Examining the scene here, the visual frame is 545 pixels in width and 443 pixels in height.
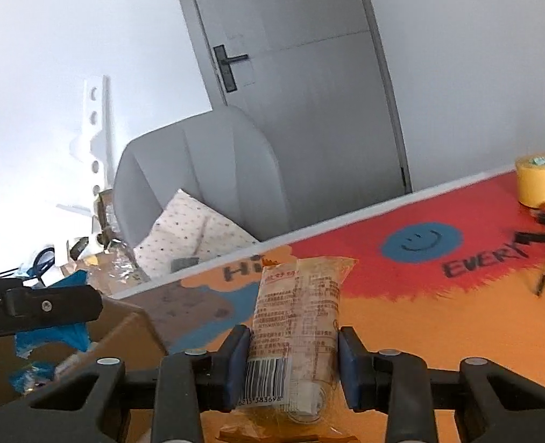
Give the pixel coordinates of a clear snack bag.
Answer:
[297,335]

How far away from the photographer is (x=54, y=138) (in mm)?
1813

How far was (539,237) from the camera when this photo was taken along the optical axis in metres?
0.350

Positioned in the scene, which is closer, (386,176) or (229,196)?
(229,196)

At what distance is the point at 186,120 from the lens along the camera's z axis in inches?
45.57

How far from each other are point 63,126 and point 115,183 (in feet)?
3.382

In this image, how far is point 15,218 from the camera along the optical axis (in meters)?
1.919

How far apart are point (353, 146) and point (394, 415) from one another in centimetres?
203.0

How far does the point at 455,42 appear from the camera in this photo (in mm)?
1162

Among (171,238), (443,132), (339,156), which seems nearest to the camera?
(171,238)

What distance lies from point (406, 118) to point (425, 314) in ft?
5.678

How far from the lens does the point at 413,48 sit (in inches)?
59.14

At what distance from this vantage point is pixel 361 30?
1.810 metres

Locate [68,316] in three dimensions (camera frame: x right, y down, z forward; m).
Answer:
(-0.085, 0.038, 0.147)

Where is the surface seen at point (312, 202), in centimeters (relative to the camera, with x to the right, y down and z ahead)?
(20.7, -9.9, 209.6)

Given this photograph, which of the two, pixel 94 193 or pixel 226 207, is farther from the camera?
pixel 94 193

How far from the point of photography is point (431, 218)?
0.490 m

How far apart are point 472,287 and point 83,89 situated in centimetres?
194.8
